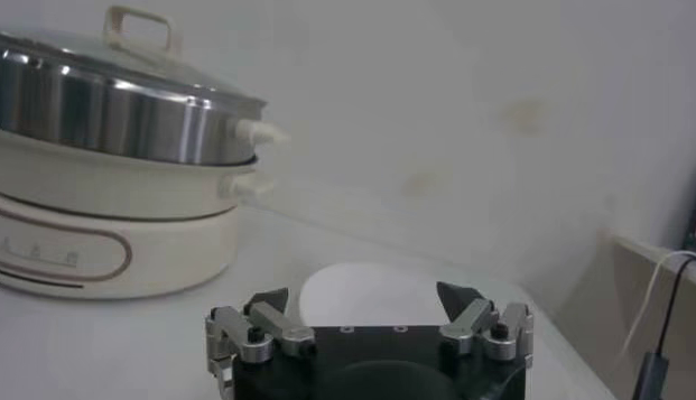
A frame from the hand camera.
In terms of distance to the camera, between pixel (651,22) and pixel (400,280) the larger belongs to pixel (651,22).
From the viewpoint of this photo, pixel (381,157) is 0.739 meters away.
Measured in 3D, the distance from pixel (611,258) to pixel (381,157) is 0.502 meters.
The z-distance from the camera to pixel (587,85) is 0.685 meters.
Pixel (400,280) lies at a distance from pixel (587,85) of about 0.512 meters.
